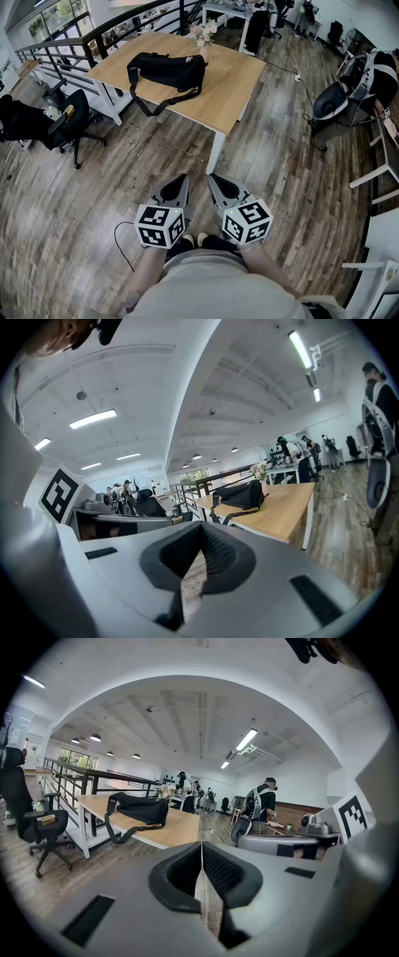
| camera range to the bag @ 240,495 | 68 cm. |
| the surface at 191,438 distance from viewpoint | 525 cm. |
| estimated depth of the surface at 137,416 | 262 cm. |
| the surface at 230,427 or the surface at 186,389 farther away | The surface at 230,427. |
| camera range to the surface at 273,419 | 425 cm. |
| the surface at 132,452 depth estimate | 471 cm. |
